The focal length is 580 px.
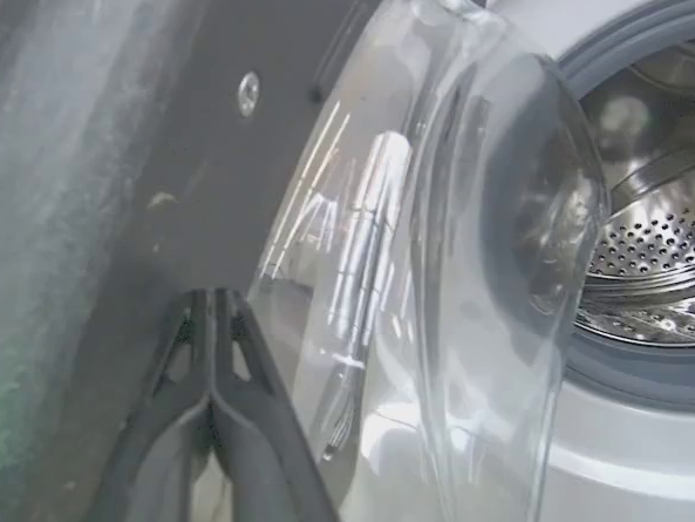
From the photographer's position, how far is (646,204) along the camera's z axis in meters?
0.85

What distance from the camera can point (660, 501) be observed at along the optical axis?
572 mm

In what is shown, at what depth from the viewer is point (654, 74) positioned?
0.78 meters

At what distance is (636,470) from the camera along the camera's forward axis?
22.85 inches
